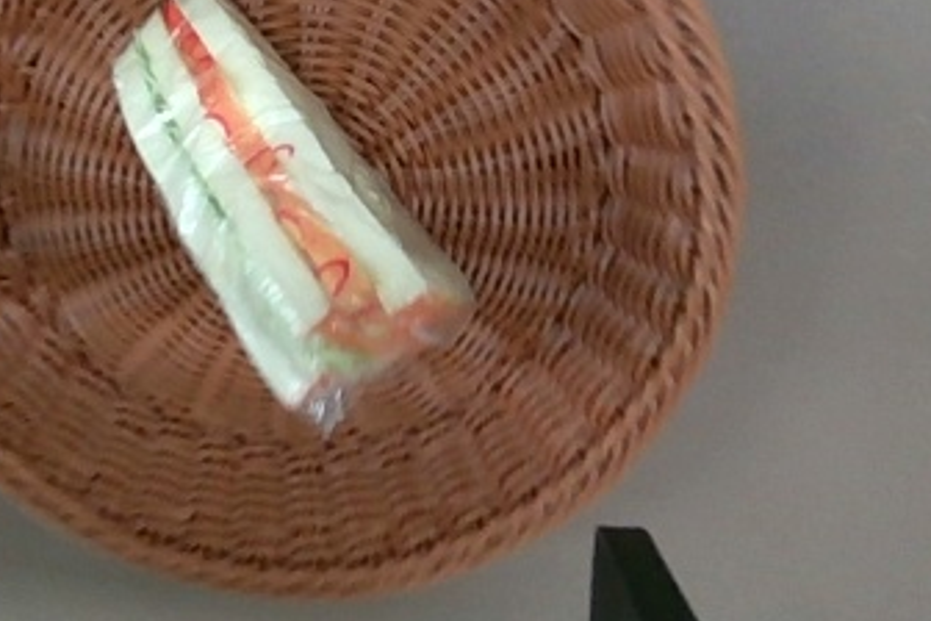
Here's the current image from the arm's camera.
The TCP must translate sideways to align with the sandwich, by one centimetre to the left.
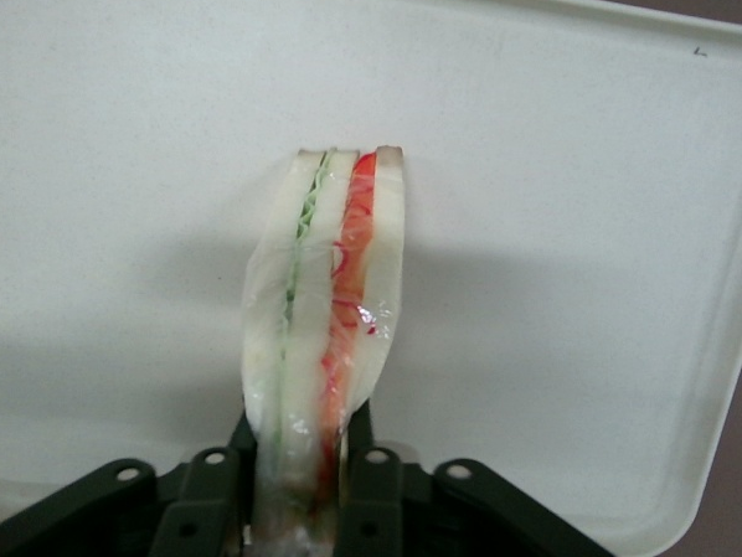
The TCP must translate sideways to align with the bare tray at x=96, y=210, by ten centimetres to the left.
